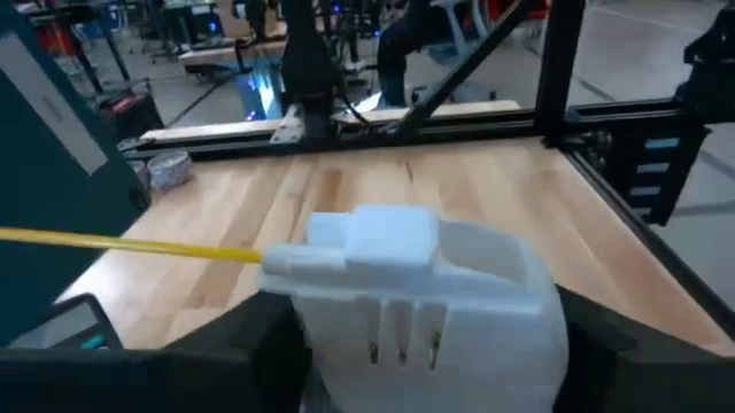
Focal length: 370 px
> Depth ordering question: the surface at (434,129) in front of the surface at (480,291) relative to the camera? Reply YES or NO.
NO
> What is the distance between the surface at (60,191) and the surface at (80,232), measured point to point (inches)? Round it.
about 1 in
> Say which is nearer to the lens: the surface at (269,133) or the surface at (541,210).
the surface at (541,210)
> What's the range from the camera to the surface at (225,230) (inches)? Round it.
about 18 in
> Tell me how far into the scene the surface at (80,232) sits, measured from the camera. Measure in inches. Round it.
about 7 in
